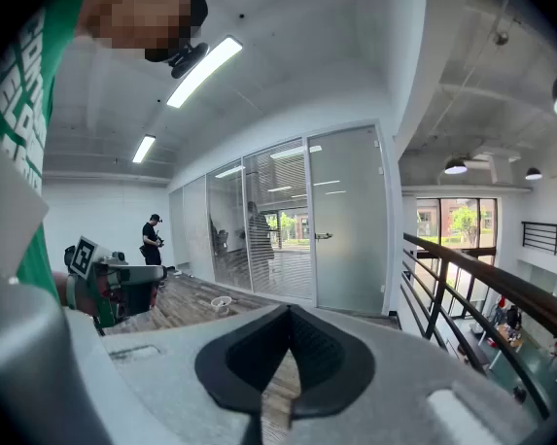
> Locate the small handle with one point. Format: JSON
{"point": [320, 236]}
